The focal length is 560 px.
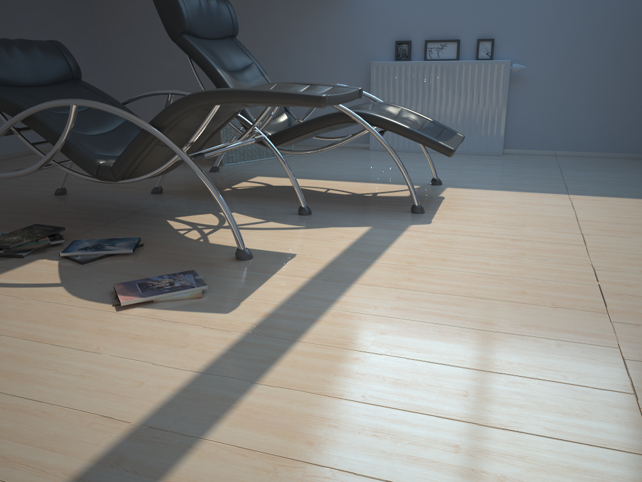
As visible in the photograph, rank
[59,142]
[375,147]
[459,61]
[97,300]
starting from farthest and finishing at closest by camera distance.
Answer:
[375,147]
[459,61]
[59,142]
[97,300]

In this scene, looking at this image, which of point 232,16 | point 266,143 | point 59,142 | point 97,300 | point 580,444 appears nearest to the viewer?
point 580,444

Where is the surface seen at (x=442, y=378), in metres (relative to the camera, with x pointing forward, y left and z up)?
(1.51, -0.33, -0.37)

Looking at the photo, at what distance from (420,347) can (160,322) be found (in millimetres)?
852

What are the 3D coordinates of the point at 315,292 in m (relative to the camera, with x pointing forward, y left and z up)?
(2.07, 0.02, -0.19)

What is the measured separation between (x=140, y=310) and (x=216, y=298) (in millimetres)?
268

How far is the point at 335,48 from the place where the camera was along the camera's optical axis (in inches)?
205

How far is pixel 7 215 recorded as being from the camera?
3.17 m

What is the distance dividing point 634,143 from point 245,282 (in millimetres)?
3924

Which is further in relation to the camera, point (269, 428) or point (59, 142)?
point (59, 142)

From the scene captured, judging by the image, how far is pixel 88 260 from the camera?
2404 millimetres

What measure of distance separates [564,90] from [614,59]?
1.38 ft

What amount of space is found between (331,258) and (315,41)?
3.44 meters

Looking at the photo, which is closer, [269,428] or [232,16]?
[269,428]

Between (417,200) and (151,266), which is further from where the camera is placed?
(417,200)

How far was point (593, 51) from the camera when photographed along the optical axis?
4.53 m

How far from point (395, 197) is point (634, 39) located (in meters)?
2.59

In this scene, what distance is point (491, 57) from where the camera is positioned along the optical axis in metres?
4.74

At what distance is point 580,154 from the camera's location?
15.7 feet

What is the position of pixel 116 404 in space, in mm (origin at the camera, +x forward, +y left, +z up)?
(1409, 519, -414)

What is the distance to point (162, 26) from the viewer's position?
5.70 metres

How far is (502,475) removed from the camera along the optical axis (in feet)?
3.79

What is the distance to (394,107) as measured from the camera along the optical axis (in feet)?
11.8
